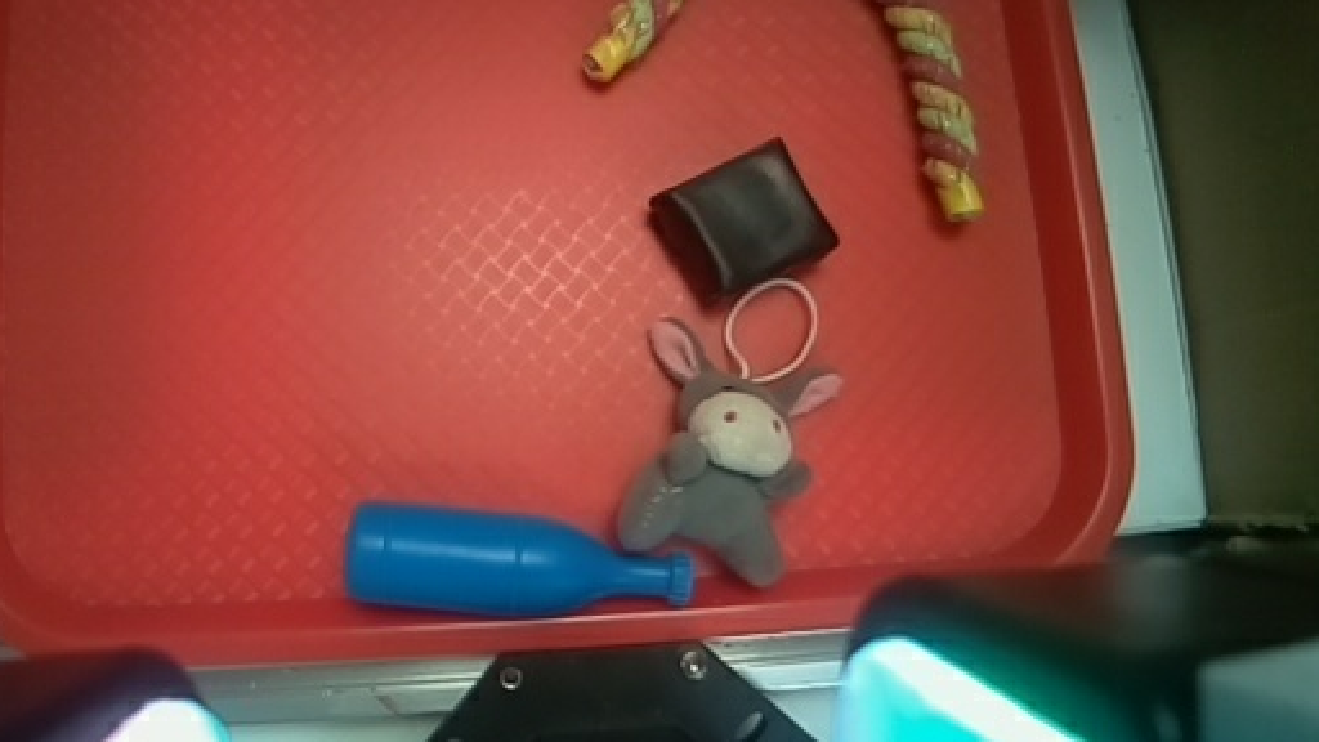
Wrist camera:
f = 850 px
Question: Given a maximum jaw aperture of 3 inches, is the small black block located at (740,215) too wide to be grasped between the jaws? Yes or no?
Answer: no

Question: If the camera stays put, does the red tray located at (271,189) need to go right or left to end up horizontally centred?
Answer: right

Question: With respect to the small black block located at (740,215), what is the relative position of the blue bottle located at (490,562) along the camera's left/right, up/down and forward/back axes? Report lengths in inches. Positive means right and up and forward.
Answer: (-3.2, -4.4, -0.5)

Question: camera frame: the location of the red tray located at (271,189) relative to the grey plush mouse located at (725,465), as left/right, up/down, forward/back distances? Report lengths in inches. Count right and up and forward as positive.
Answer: (-6.0, 3.8, 1.4)

